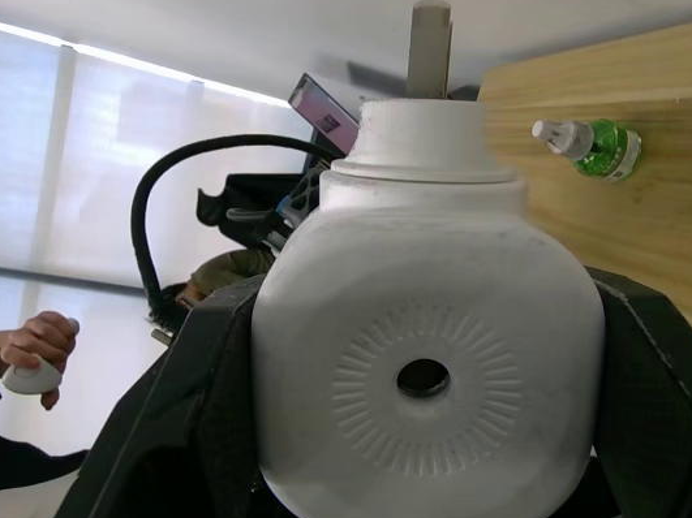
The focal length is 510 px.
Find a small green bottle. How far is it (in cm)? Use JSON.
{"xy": [601, 149], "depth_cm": 38.6}
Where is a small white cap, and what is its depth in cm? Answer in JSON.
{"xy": [570, 138], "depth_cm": 37.4}
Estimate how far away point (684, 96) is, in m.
0.374
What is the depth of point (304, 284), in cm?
7.5
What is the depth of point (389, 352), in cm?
7.7
